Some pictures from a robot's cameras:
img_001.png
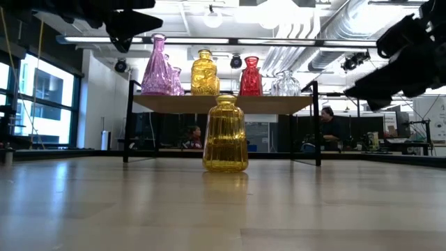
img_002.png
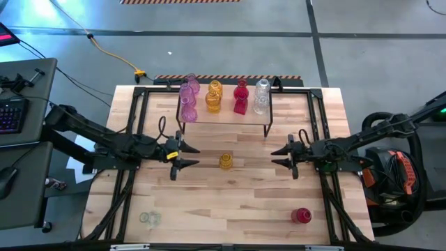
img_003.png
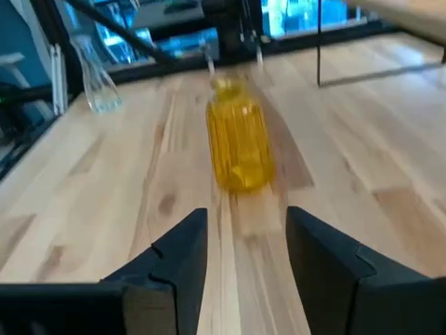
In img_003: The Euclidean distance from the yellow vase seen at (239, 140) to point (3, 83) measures 0.742 m.
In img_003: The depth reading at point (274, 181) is 0.322 m.
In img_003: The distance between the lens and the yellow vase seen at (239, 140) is 0.282 m.
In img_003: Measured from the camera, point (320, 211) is 0.274 m away.
